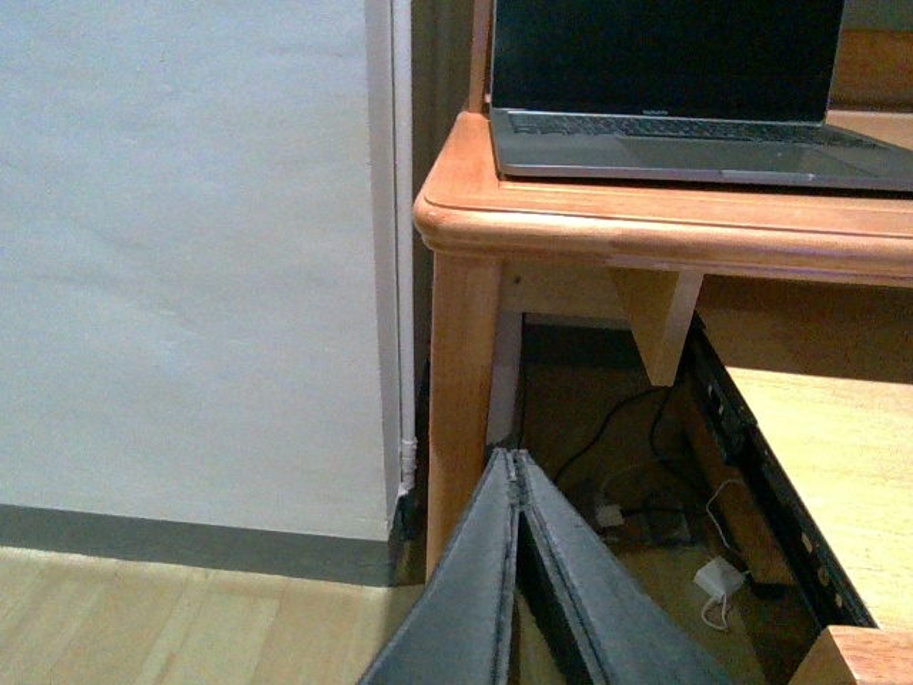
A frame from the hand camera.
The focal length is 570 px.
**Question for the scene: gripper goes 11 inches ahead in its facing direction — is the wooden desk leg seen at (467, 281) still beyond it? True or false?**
False.

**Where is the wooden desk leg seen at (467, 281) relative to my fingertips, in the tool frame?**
0.1 inches left, 2.3 inches down and 8.8 inches forward.

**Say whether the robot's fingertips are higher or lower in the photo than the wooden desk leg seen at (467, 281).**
Lower.

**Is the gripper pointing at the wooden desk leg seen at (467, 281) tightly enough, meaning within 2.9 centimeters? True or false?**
False.

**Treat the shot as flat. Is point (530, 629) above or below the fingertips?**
Below.

